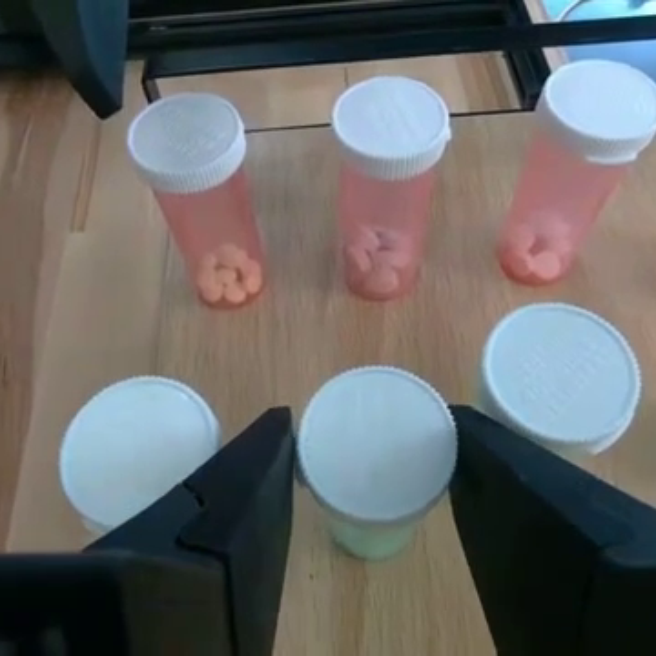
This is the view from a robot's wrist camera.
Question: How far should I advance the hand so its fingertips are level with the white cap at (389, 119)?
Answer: That'd be 4.3 centimetres.

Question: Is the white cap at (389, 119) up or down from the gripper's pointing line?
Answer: Move the gripper up.

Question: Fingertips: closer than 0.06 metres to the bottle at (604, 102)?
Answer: no

